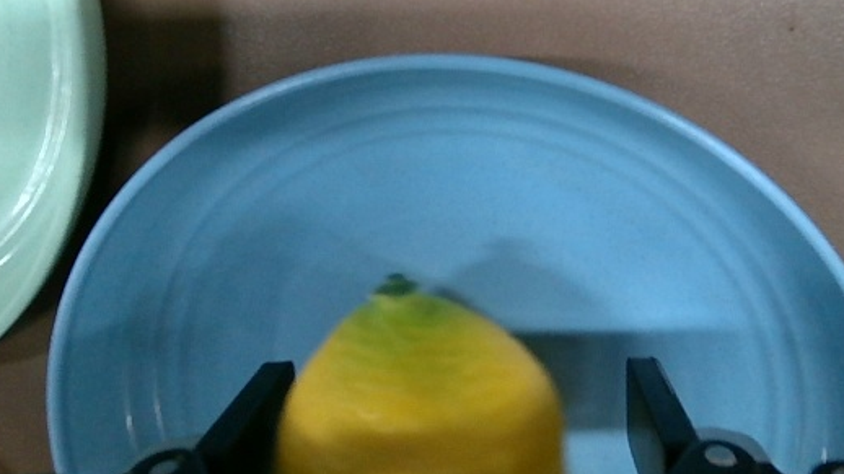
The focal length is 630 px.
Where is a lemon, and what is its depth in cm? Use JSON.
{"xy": [422, 419], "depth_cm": 10.8}
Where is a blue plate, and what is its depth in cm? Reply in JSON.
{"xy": [535, 191], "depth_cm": 14.0}
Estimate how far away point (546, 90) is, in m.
0.126
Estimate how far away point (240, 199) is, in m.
0.138
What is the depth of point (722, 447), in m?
0.108
